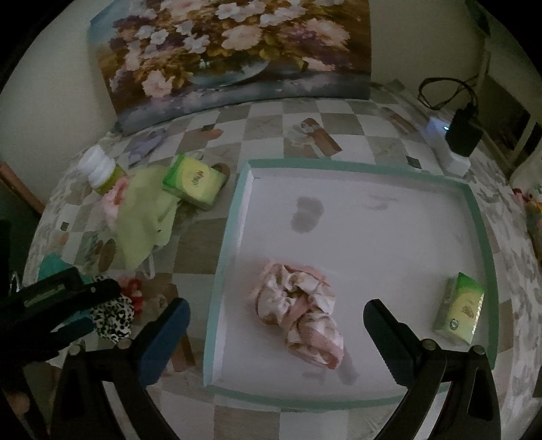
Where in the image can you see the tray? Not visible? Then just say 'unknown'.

column 233, row 217

